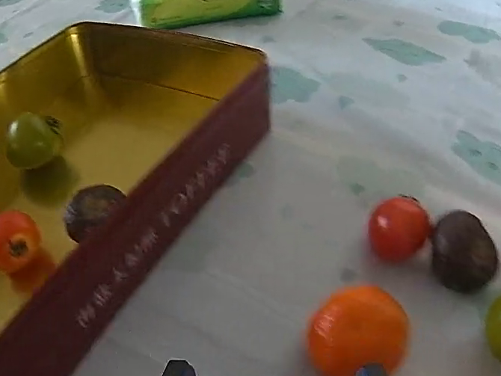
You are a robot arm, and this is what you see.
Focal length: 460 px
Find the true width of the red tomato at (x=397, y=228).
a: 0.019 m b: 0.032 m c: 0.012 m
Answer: b
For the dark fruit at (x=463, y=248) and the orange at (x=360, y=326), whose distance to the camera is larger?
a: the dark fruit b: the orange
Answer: a
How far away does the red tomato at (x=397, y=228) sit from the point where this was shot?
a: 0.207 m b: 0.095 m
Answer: a
